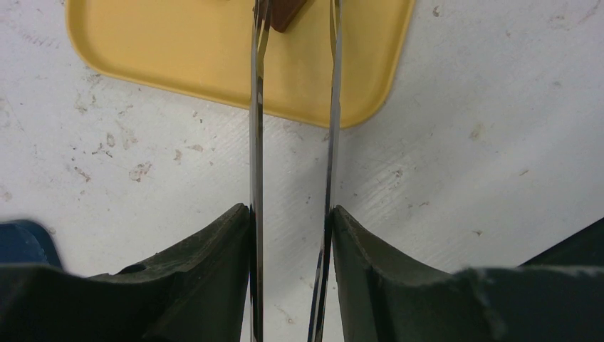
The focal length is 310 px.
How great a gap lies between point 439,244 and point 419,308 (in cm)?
19.8

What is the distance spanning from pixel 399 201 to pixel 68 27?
257 mm

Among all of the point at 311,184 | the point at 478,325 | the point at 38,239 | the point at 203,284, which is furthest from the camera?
the point at 38,239

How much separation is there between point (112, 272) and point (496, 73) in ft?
1.072

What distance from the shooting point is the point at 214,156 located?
0.747ft

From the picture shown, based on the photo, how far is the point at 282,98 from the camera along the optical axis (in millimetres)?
211

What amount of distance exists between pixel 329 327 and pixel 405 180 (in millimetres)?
132

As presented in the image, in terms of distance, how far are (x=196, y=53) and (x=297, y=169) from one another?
10.6cm

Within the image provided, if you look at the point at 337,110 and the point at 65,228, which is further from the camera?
the point at 65,228

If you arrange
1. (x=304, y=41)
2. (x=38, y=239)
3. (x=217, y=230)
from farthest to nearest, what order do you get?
(x=38, y=239), (x=304, y=41), (x=217, y=230)

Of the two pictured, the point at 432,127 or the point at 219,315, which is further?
the point at 432,127

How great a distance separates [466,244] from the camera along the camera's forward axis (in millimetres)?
219

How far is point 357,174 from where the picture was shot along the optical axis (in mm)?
218

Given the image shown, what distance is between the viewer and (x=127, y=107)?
22.8cm

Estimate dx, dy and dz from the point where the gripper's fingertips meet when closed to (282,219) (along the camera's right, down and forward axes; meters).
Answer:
(-0.008, 0.016, 0.082)

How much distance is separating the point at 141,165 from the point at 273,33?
0.458ft

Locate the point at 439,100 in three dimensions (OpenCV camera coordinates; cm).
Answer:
(9.1, -4.9, 20.1)

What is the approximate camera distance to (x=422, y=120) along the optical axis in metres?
0.205

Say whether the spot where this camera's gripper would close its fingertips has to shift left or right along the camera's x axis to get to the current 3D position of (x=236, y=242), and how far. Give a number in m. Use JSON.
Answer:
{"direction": "left", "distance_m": 0.018}

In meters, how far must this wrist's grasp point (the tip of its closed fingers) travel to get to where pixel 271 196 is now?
0.081

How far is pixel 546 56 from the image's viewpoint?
0.189 meters

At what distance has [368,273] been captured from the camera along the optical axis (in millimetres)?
69

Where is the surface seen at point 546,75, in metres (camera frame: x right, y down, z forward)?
(0.154, -0.062, 0.191)

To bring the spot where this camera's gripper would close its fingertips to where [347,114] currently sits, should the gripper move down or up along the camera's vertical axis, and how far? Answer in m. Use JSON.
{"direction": "up", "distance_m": 0.058}

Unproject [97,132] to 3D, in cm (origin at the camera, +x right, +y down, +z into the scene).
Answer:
(-15.6, -3.2, 23.5)

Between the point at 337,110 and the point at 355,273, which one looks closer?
the point at 355,273

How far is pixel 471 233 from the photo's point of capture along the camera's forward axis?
0.217 metres
